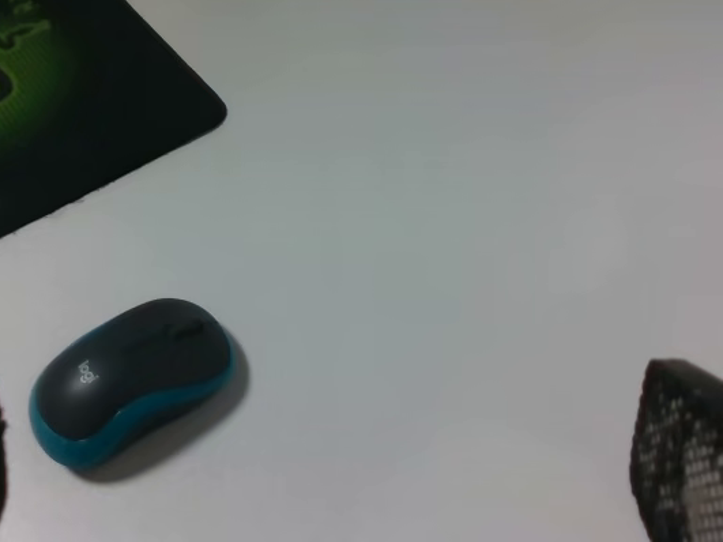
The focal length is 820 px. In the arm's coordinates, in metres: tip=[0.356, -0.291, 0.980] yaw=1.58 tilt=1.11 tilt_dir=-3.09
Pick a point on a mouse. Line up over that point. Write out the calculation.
Mouse: at (138, 372)
Spot straight below the gripper: below the image
Offset right in the image ≈ -0.090 m
Offset up in the image ≈ 0.138 m
Image right, in the arm's axes = (cos(yaw), sin(yaw)) = (cos(1.58), sin(1.58)) = (-0.009, 1.000)
Image up, in the arm's axes = (-sin(yaw), cos(yaw)) = (-1.000, -0.009)
Move = offset right · image right + offset up · image up = -0.090 · (-0.009, 1.000) + 0.138 · (-1.000, -0.009) = (-0.137, -0.091) m
New position = tip + move = (0.356, -0.291) + (-0.137, -0.091) = (0.219, -0.382) m
Length of the move = √((-0.137)² + (-0.091)²) = 0.164 m
Lined up before the move (within 0.02 m)? 0.164 ≥ 0.02, so no
